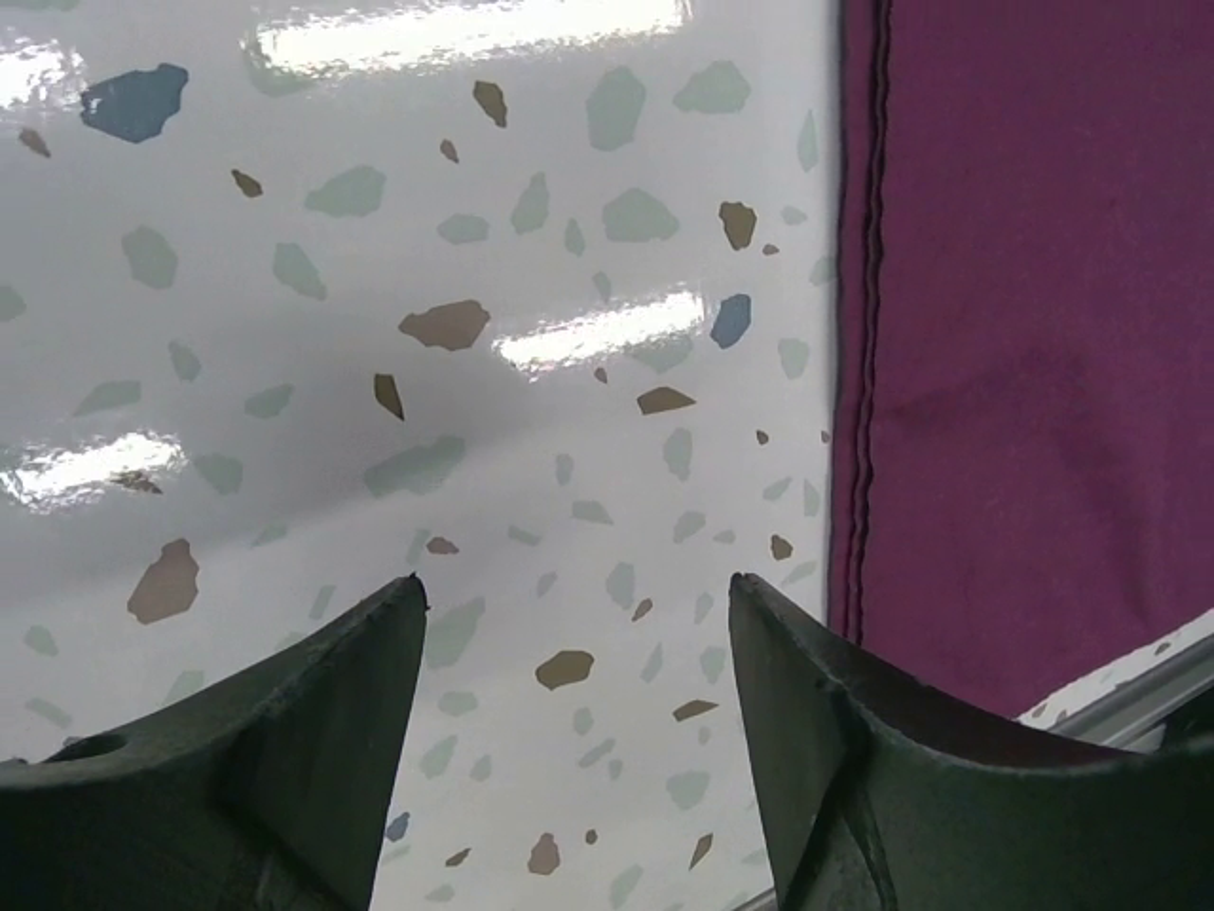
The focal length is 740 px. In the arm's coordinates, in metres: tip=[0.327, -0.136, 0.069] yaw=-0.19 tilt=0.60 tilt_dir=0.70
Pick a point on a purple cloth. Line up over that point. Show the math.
Purple cloth: pixel (1021, 536)
Spot straight below the gripper: (500, 476)
Gap right in the picture ≈ 0.216 m
Gap up in the picture ≈ -0.063 m
Picture right, in the arm's axes = (cos(yaw), sin(yaw)) = (cos(-0.19), sin(-0.19)) = (0.982, -0.189)
Picture up, in the arm's axes = (-sin(yaw), cos(yaw)) = (0.189, 0.982)
Move = gap right × picture right + gap up × picture up = 0.216 × (0.982, -0.189) + (-0.063) × (0.189, 0.982) = (0.200, -0.103) m
Target = tip + move = (0.327, -0.136) + (0.200, -0.103) = (0.527, -0.239) m
Distance to move = √(0.200² + (-0.103)²) = 0.225 m
Already lined up (within 0.02 m)? 0.225 ≥ 0.02, so no
